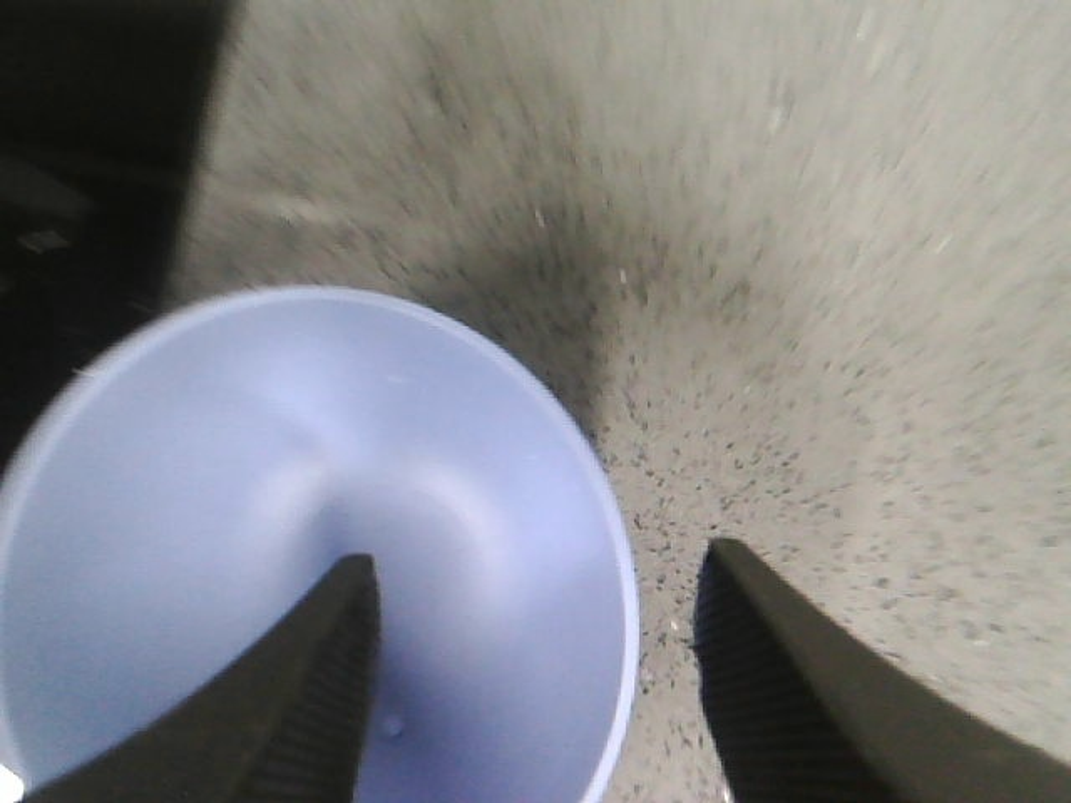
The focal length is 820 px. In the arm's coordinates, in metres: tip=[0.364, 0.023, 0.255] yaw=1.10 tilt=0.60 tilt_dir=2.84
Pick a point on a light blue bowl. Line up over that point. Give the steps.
Light blue bowl: pixel (273, 434)
Going straight down, the gripper lands at: (585, 592)
Offset right in the image ≈ -0.087 m
Offset up in the image ≈ 0.045 m
Image right, in the arm's axes = (cos(yaw), sin(yaw)) = (cos(1.10), sin(1.10)) = (0.454, 0.891)
Image up, in the arm's axes = (-sin(yaw), cos(yaw)) = (-0.891, 0.454)
Move = offset right × image right + offset up × image up = -0.087 × (0.454, 0.891) + 0.045 × (-0.891, 0.454) = (-0.080, -0.057) m
Goal = tip + move = (0.364, 0.023) + (-0.080, -0.057) = (0.284, -0.034) m
Distance to move = √((-0.080)² + (-0.057)²) = 0.098 m
Lined up before the move (within 0.02 m)? 0.098 ≥ 0.02, so no
